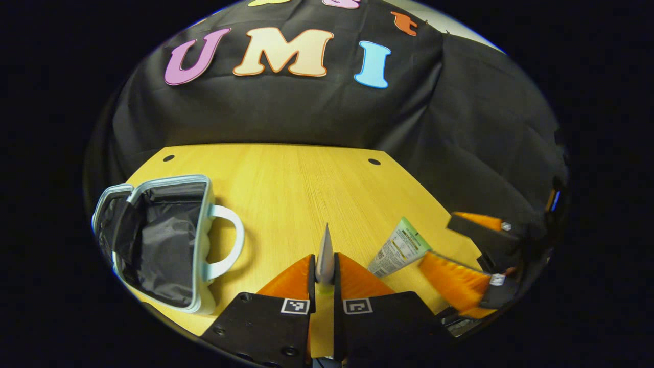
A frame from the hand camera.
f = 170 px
estimated depth of the spot at column 282, row 254	25 cm
the spot at column 337, row 116 observed depth	59 cm
the spot at column 435, row 87 z distance from camera	51 cm
viewer distance to the spot at column 300, row 145	65 cm
the spot at column 329, row 81 distance to camera	48 cm
sensor-to-spot at column 262, row 244 distance	26 cm
